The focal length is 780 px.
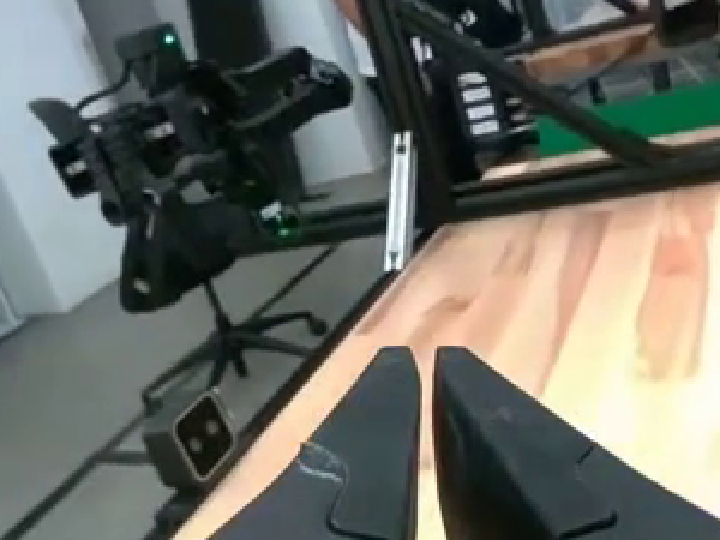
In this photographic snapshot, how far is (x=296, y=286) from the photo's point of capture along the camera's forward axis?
3.237 metres

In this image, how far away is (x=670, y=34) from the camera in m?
0.538

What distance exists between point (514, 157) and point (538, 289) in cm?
33.5

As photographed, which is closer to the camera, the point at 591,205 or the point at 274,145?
the point at 591,205

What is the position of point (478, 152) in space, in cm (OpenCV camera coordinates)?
(13.4, -13.3, 87.7)

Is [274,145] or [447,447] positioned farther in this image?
[274,145]

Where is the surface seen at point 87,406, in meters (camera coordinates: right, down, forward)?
(-1.040, 0.522, 2.993)

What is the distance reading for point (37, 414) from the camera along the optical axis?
3.105m

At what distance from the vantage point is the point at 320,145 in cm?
479.7

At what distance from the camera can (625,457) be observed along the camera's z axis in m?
0.389

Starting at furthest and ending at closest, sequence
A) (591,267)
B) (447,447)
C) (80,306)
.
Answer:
(80,306), (591,267), (447,447)

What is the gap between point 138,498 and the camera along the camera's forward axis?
2228mm

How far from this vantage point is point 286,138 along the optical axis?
0.945 m

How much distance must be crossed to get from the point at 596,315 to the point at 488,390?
0.471 m

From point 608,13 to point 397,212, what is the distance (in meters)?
1.453

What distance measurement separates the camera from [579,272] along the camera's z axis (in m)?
0.615

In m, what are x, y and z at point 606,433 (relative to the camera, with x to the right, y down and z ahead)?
(0.130, 0.086, 0.413)

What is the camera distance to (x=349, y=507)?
0.209 ft

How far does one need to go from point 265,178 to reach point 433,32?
288mm

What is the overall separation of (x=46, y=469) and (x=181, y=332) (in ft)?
3.176

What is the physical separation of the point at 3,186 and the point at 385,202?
12.054 feet

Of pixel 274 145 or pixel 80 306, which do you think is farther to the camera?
pixel 80 306

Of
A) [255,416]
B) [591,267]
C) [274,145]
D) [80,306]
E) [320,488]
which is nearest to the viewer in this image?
[320,488]
